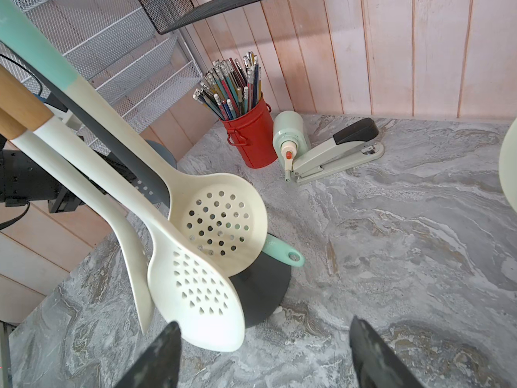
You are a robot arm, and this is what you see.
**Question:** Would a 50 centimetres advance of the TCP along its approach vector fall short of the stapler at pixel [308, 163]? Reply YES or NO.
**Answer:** NO

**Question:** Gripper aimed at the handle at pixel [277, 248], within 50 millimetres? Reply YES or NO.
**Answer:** NO

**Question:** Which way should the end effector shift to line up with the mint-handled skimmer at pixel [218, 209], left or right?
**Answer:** Hmm, left.

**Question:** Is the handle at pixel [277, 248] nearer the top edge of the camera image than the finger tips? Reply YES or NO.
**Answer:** YES.

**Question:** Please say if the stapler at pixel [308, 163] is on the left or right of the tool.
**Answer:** Going by the photo, right.

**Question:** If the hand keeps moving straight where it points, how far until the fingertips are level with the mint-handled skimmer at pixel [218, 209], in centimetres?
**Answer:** About 17.4 centimetres.

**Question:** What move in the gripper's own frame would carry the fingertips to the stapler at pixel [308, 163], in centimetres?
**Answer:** The hand-frame displacement from the fingertips to the stapler at pixel [308, 163] is 6.3 centimetres right, 7.2 centimetres down and 34.6 centimetres forward.

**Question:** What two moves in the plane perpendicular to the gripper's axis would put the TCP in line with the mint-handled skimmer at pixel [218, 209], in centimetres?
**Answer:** The gripper should go 5.6 centimetres left and 5.4 centimetres down.

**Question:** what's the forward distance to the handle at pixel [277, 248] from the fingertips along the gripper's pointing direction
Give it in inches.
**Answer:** Around 6.4 inches forward.

